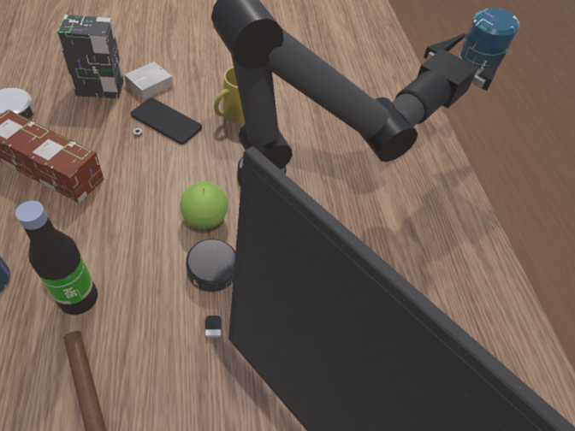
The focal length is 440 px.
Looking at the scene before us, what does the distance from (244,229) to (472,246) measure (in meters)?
0.639

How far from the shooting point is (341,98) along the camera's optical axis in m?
0.658

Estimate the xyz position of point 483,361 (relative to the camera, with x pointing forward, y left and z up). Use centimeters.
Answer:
(21.5, -9.2, -6.9)

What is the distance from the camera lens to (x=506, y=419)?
0.223 m

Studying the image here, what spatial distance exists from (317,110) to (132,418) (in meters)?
0.726

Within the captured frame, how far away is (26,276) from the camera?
688mm

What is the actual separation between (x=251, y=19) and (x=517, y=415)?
49.5cm

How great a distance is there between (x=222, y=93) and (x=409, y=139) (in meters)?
0.387

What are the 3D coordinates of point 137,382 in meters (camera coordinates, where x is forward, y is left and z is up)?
(0.621, 0.215, -0.239)

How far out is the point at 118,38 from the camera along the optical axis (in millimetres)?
1082

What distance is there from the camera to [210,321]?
0.678 meters

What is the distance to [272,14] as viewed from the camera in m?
1.236

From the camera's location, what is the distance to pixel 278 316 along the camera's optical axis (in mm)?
374

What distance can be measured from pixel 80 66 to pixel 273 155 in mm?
462

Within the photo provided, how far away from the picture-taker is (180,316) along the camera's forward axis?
687mm

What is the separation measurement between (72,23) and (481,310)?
92.5 centimetres

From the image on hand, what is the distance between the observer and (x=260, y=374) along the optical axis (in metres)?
0.510

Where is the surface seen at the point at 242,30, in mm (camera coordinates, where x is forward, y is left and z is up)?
(545, 56, 229)
